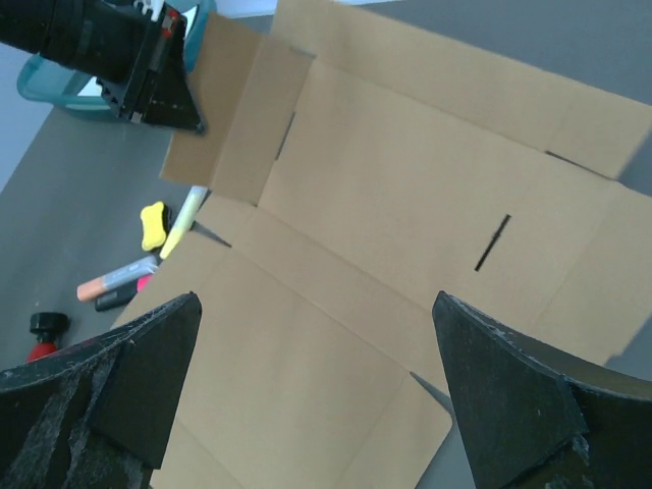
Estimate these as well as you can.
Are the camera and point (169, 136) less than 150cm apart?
Yes
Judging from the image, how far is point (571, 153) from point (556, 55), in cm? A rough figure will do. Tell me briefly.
22cm or so.
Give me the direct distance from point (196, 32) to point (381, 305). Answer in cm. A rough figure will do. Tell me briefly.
Approximately 49cm.
